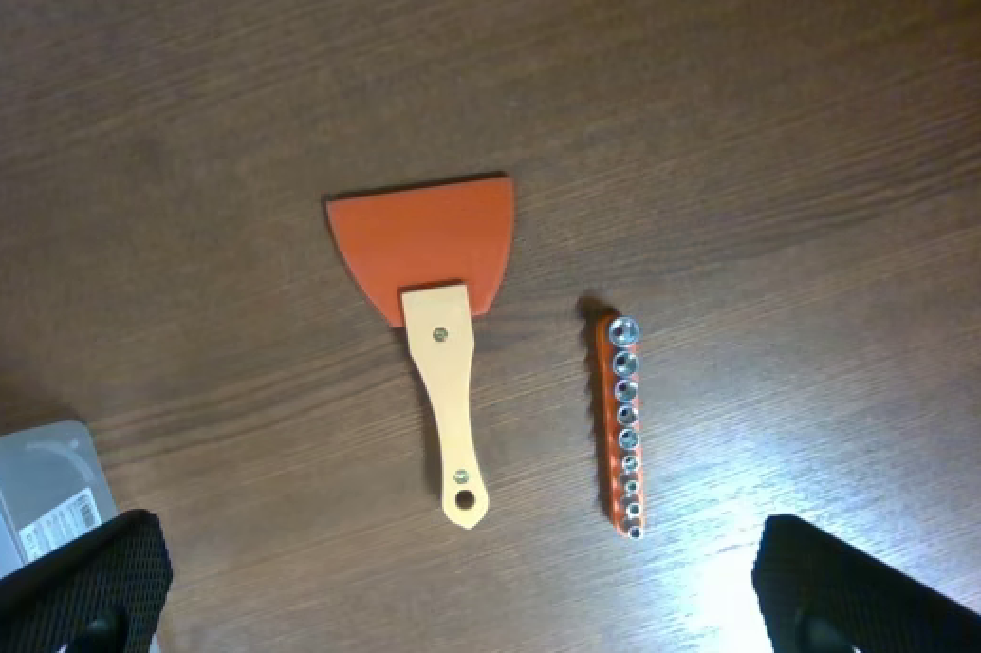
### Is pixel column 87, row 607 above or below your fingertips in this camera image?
In the camera image, pixel column 87, row 607 is below the fingertips.

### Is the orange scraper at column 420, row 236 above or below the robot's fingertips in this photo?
The orange scraper at column 420, row 236 appears above the robot's fingertips in the photo.

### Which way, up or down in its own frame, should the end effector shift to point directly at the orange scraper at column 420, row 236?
The gripper should go down.

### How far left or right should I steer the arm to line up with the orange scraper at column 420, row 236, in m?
Maybe 0.020 meters to the left.

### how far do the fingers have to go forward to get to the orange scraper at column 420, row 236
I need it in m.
0.240 meters or so.

